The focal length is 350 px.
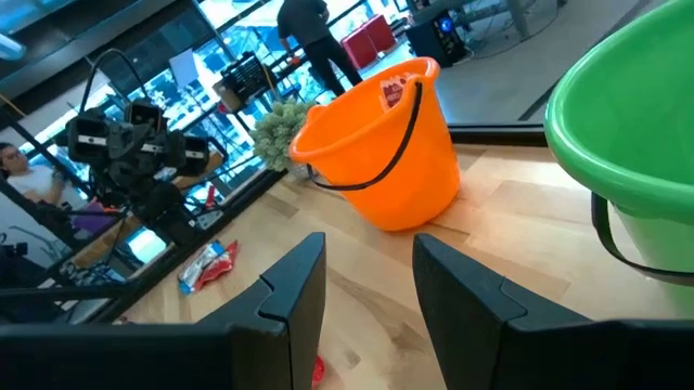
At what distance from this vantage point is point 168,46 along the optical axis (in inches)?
155.06

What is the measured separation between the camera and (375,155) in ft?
0.99

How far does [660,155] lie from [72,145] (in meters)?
0.61

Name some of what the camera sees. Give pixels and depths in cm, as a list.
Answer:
- orange pail (382, 145): 29.6 cm

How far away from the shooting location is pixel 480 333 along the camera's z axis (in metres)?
0.07

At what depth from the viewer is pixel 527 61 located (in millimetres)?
2912

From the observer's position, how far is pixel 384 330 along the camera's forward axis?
28.4 cm

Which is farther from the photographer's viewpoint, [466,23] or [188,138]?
[466,23]

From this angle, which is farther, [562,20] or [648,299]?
[562,20]

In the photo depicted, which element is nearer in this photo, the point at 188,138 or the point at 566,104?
the point at 566,104

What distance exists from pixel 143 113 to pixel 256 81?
133.79 inches

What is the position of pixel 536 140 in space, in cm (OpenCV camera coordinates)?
(20.0, -5.4, 36.6)

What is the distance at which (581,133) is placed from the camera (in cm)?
15.7

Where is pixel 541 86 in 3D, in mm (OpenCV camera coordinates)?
(1391, -746, 2475)

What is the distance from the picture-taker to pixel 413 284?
0.30 metres

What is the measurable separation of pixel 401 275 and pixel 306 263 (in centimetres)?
25.3

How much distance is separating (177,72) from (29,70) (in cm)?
148.4

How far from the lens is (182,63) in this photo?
3.78m
